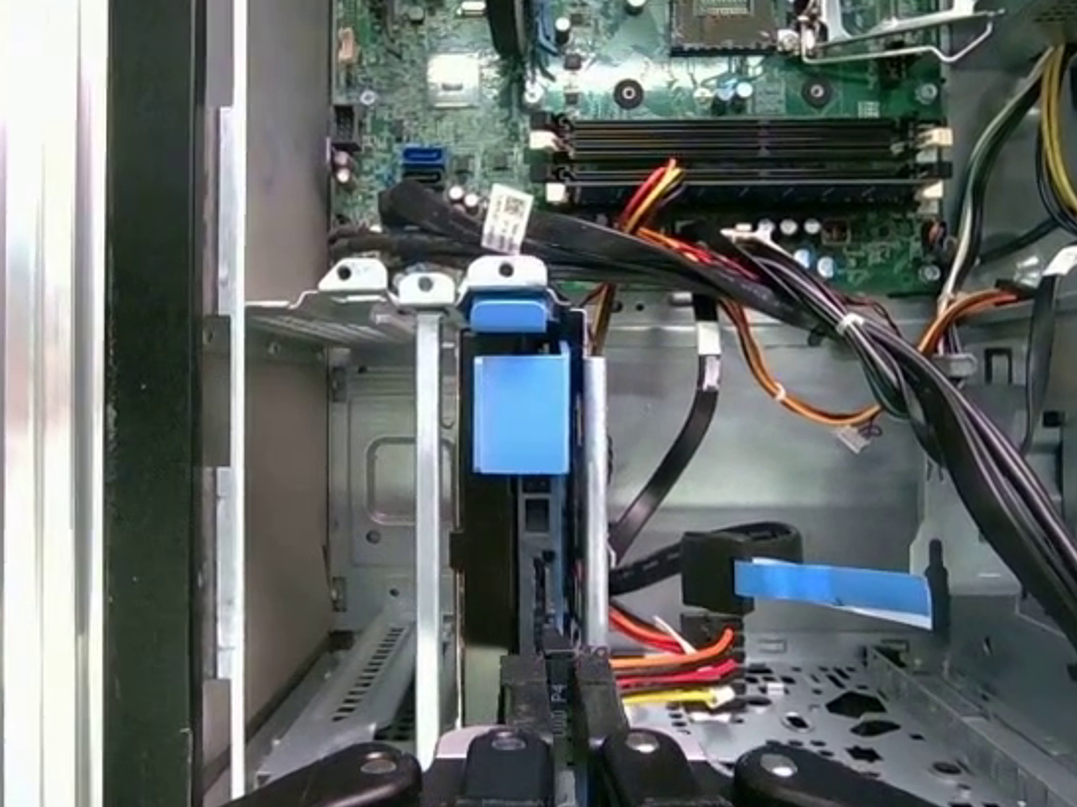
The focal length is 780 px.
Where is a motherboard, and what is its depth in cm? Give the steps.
Pixel: (546, 48)
Edges: (333, 97), (942, 97)
Apparent span = 942 - 333 = 609 px
True span ≈ 24.3 cm
Depth = focal length · true span / apparent span = 780 · 24.3 / 609 = 31.1 cm
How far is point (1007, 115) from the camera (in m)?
0.299
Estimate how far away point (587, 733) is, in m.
0.119
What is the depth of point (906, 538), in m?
0.323
